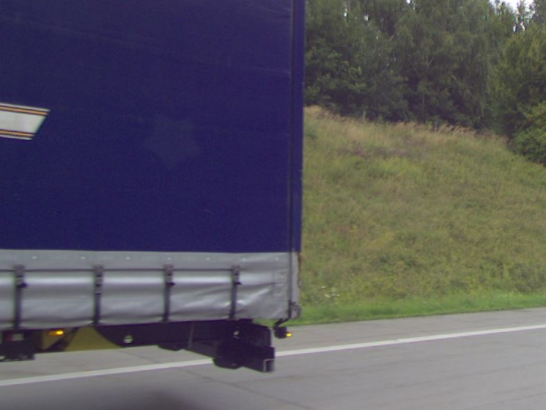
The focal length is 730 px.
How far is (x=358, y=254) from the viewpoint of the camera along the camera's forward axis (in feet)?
69.7

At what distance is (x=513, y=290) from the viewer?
21.7m

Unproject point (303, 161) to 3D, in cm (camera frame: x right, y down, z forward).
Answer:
(119, -156, 2744)

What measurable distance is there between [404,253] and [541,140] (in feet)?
70.1

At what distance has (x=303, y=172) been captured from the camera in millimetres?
26900

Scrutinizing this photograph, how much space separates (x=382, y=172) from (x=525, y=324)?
16655 mm

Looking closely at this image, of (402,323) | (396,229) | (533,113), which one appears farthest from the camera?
(533,113)

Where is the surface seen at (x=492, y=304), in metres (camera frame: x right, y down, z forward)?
(5.30, 2.28, 16.89)

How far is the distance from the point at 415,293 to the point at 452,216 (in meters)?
7.56

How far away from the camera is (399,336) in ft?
38.2

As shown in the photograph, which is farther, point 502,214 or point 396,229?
point 502,214

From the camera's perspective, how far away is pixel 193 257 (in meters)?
5.74

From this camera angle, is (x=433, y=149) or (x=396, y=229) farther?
(x=433, y=149)

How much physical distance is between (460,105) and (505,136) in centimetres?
1885

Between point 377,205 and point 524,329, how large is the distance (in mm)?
13228

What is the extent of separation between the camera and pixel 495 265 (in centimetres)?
2279

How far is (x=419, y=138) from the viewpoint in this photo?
120 feet

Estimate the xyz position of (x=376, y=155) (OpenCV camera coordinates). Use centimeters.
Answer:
(454, -209, 3148)

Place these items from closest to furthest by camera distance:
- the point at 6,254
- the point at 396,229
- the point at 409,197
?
the point at 6,254 → the point at 396,229 → the point at 409,197

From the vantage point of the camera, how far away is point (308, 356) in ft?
31.5

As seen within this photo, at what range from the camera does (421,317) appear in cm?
1459

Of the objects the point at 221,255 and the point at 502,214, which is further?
the point at 502,214

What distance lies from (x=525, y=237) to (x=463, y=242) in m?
3.67
